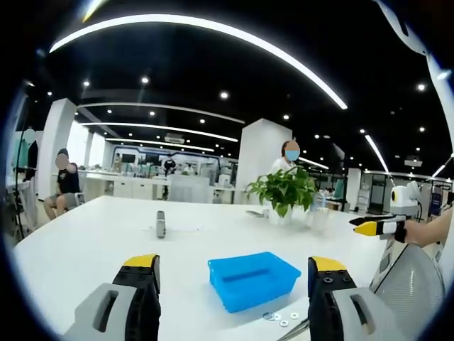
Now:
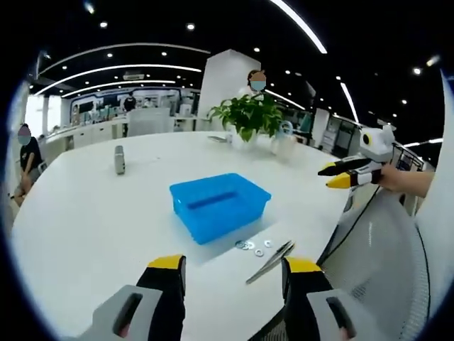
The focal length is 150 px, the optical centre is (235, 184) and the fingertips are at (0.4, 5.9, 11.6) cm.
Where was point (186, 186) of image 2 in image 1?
[224, 262]
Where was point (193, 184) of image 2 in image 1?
[230, 260]
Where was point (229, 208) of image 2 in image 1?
[261, 283]
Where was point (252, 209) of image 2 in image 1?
[282, 284]
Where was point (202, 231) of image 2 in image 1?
[234, 302]
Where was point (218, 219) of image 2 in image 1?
[250, 294]
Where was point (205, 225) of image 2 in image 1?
[237, 298]
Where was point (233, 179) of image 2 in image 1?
[267, 257]
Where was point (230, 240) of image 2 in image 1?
[258, 311]
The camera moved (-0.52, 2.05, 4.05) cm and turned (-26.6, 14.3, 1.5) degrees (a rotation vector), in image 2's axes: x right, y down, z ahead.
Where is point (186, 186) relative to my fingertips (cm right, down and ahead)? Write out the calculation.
In image 1: (224, 262)
Lens distortion: small
Without the rotation = (224, 262) rotated by (26.6, -14.3, -1.5) degrees = (189, 188)
Parallax in x = 189 - 186 = 3 px, too small to triangulate
Depth by eye ≈ 28.5 cm
Right of the camera ≈ -9.5 cm
Down from the camera ≈ 0.3 cm
Offset = (right, down, depth) - fingertips = (-9.5, 0.3, 28.5) - (0.4, 5.9, 11.6) = (-9.9, -5.6, 16.9) cm
Between the fingers? no
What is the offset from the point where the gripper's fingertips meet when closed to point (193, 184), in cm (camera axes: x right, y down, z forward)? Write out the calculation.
In image 1: (230, 260)
Lens distortion: small
Without the rotation = (230, 260) rotated by (26.6, -14.3, -1.5) degrees = (194, 186)
Parallax in y = 186 - 184 = 2 px, too small to triangulate
Depth by eye ≈ 29.4 cm
Right of the camera ≈ -8.4 cm
Down from the camera ≈ -0.1 cm
Offset = (right, down, depth) - fingertips = (-8.4, -0.1, 29.4) - (0.4, 5.9, 11.6) = (-8.8, -6.0, 17.8) cm
Between the fingers? no
